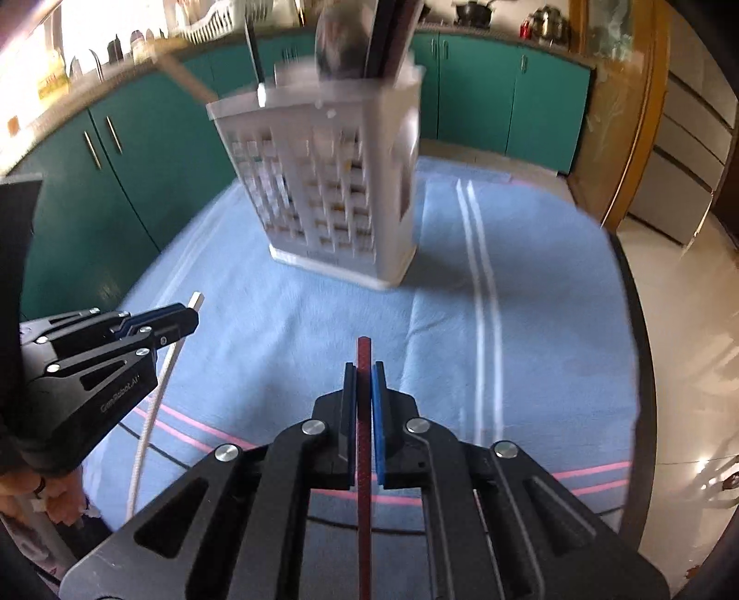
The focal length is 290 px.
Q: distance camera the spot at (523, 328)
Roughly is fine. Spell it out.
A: twenty centimetres
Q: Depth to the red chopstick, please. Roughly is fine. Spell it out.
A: eleven centimetres
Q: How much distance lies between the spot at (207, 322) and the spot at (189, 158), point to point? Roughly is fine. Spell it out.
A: sixty-three centimetres
